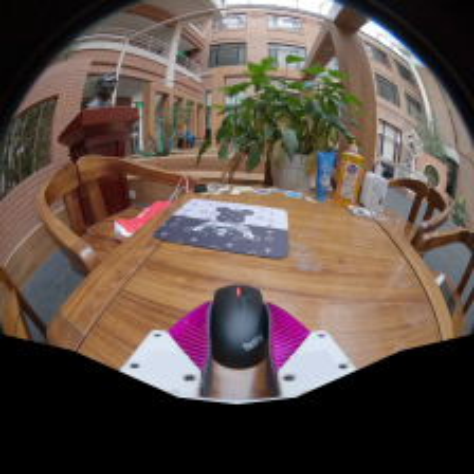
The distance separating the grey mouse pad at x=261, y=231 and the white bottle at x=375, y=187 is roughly 460 mm.
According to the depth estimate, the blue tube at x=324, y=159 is 498 mm from the camera.
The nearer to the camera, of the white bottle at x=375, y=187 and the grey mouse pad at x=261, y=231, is the grey mouse pad.
